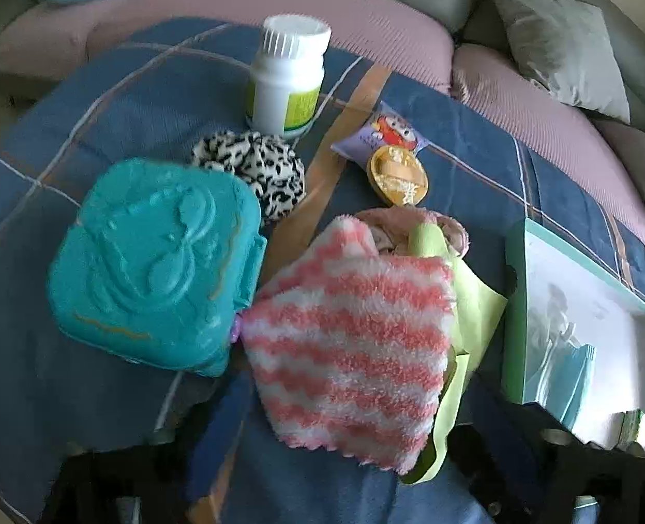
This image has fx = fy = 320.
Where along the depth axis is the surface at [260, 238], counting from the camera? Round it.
~12 cm.
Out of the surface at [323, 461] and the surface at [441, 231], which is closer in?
The surface at [323, 461].
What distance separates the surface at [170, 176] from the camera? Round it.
~12 cm.
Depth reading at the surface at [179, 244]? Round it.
~10 cm.
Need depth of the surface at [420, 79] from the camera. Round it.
~42 cm.
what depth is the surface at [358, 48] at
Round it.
~40 cm.
